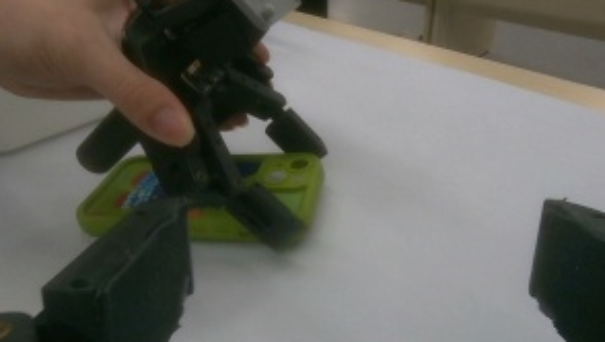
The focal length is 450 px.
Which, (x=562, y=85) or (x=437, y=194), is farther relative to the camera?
(x=562, y=85)

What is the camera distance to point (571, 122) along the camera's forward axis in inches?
14.53

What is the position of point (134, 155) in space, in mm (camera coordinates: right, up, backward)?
(-132, 12, -360)

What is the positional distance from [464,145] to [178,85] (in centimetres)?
22.7

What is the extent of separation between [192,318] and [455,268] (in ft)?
0.48

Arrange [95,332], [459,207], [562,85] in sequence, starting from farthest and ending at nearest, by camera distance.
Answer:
[562,85], [459,207], [95,332]

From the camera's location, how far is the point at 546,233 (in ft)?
0.30

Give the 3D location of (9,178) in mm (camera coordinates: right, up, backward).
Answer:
(-223, -6, -349)

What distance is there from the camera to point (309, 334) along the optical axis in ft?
0.72

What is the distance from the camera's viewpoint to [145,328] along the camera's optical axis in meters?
0.07

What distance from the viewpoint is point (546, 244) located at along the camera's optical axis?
9.1cm

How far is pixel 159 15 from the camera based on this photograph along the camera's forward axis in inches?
8.61

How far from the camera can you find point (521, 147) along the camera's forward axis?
34.3 centimetres

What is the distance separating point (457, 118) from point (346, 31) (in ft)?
1.04

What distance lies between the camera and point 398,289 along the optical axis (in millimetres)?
238

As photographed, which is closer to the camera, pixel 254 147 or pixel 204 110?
pixel 204 110

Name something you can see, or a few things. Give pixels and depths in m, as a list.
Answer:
- case (297, 176): 0.292 m

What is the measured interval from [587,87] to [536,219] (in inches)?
10.86
